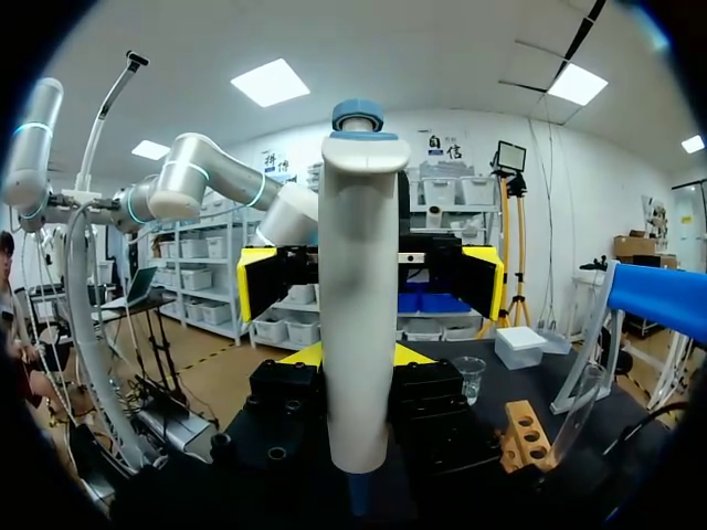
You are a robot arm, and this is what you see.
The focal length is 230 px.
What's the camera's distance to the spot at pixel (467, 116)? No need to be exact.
82in.

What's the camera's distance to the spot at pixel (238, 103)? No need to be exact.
75in.

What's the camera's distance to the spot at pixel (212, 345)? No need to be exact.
83in.

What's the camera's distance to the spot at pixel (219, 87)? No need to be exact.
61in.

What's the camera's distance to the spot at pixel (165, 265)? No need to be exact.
117in.

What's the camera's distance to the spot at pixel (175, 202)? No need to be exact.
14in.

